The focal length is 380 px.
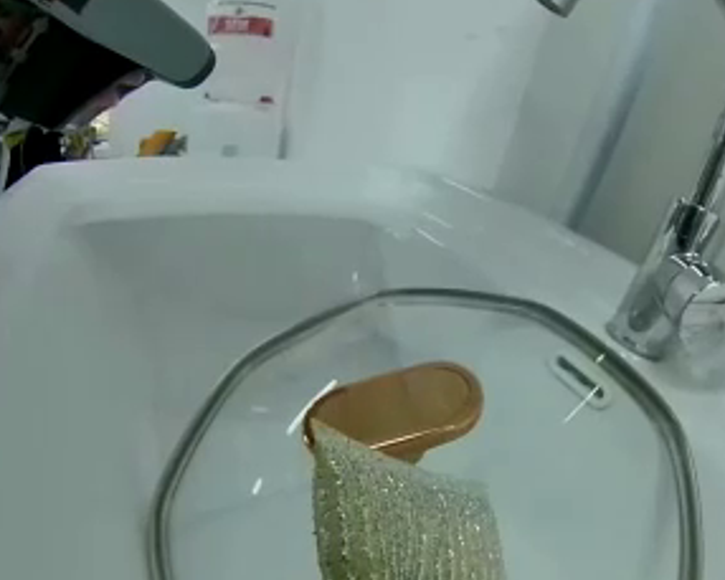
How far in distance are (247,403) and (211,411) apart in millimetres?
32

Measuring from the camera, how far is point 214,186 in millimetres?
456

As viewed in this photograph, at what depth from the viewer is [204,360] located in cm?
33.6

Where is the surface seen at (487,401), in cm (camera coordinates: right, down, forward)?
(10.1, 8.6, 28.6)

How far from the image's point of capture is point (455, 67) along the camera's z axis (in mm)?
530

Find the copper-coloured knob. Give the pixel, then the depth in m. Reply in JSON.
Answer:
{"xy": [401, 411], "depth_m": 0.144}

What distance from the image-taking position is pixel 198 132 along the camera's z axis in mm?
1226

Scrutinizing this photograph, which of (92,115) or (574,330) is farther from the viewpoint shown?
(574,330)

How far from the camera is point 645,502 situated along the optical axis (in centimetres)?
17.1

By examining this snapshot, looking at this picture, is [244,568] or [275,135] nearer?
[244,568]

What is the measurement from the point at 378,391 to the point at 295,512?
0.469 ft

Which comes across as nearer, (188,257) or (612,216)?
(188,257)

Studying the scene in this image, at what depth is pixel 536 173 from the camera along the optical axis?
18.58 inches

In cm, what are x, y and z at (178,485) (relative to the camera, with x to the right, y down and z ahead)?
(-12.2, 12.0, 21.2)

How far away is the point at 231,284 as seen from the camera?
1.286ft

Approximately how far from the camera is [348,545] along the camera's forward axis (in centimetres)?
8.8

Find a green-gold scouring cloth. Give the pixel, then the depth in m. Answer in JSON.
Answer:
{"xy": [406, 535], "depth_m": 0.094}

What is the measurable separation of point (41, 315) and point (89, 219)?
0.116 meters

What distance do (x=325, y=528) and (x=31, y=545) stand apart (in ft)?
0.612
